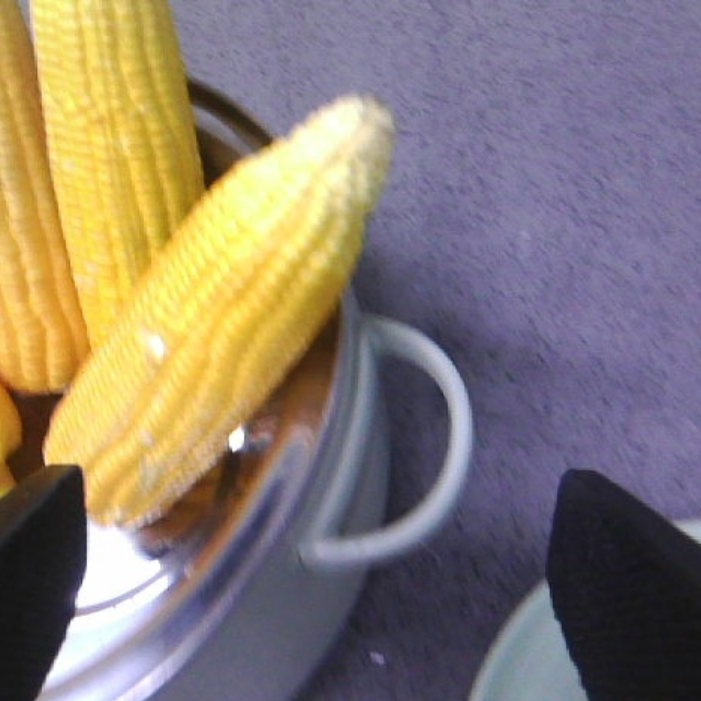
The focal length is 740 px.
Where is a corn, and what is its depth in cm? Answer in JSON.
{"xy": [247, 280], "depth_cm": 18.7}
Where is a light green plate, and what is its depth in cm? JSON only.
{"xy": [527, 680], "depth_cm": 27.2}
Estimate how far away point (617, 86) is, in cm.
43.4
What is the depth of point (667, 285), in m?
0.364
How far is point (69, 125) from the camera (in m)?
0.233
